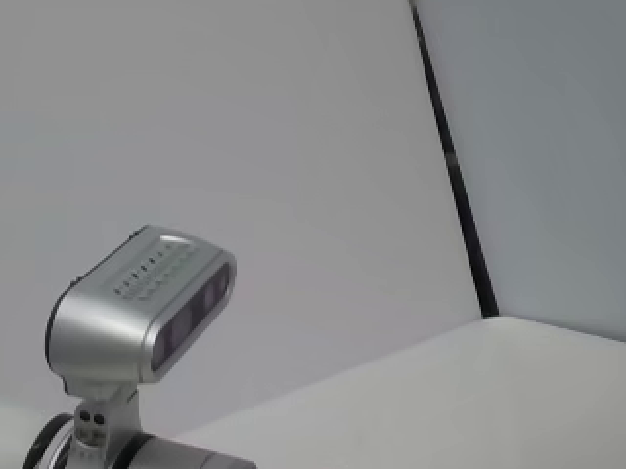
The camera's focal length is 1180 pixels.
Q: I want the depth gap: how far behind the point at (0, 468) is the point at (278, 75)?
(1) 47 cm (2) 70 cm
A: 1
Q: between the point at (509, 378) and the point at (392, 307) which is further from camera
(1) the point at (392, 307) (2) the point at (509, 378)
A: 1
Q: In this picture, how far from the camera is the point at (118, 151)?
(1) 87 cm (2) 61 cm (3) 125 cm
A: 1
